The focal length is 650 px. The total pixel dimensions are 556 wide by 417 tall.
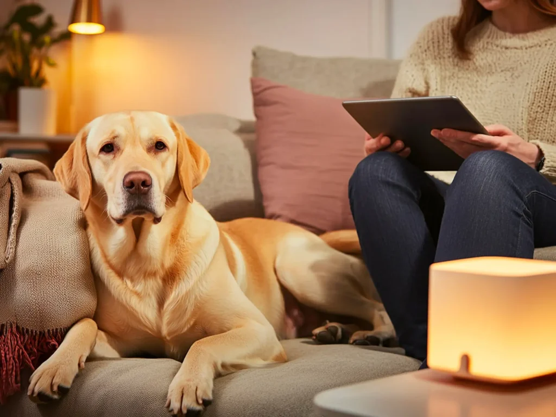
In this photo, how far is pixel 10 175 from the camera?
137 cm

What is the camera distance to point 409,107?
1293 mm

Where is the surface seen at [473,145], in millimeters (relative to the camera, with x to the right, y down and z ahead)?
(420, -135, 1389)

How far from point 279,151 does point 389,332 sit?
0.65 metres

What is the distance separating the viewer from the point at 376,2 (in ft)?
9.09

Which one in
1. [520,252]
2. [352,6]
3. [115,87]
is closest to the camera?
[520,252]

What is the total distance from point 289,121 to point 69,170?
32.0 inches

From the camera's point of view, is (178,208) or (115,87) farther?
(115,87)

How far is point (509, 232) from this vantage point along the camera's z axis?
3.85ft

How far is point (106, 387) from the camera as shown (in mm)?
1165

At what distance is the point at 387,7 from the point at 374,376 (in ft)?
6.43

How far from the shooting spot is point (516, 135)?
1.40 m

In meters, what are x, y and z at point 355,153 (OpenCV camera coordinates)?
(0.23, -0.16, 1.95)

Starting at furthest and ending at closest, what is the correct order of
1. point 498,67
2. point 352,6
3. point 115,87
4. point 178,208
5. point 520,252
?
1. point 115,87
2. point 352,6
3. point 498,67
4. point 178,208
5. point 520,252

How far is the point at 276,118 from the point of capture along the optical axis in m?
2.02

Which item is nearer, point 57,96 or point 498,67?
point 498,67

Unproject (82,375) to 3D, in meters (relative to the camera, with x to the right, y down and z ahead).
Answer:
(-0.36, 0.31, 1.21)

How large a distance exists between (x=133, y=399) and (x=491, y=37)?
133 centimetres

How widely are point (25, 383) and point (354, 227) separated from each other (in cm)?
104

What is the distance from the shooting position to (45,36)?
3504 millimetres

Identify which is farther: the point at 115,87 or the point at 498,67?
the point at 115,87

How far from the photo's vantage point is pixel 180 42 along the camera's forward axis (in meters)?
3.26

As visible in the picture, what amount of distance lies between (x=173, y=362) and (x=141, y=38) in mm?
2458
